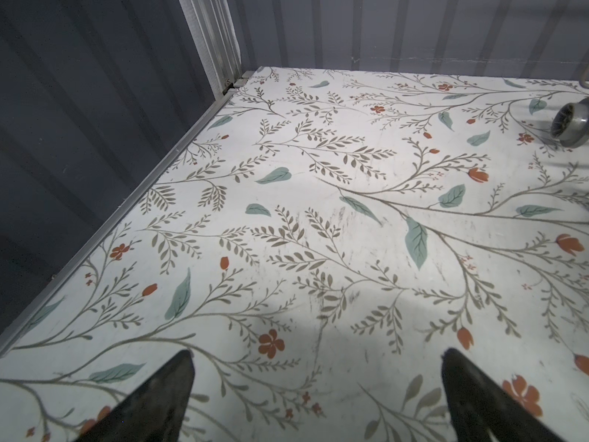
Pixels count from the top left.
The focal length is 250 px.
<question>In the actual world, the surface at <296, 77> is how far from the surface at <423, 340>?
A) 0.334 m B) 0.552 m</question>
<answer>A)</answer>
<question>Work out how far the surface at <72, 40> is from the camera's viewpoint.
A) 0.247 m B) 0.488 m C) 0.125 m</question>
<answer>A)</answer>
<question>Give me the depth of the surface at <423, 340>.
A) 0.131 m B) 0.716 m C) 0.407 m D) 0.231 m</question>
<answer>A)</answer>
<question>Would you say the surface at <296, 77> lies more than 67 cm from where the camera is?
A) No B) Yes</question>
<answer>A)</answer>
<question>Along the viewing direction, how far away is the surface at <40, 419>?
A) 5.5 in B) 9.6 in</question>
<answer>A)</answer>
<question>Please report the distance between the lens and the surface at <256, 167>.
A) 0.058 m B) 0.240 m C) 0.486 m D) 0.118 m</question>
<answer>B)</answer>
